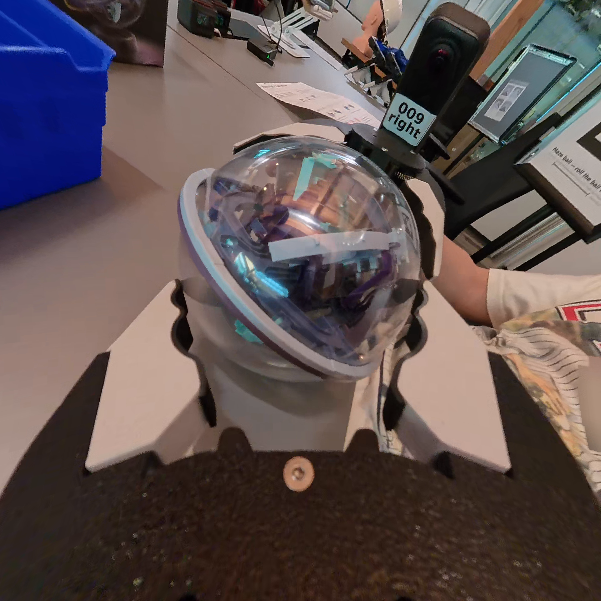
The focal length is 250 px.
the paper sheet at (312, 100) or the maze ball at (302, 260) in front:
the maze ball
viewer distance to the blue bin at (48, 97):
15.9 cm
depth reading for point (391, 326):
12.6 cm
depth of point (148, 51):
37.5 cm
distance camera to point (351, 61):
229.5 cm
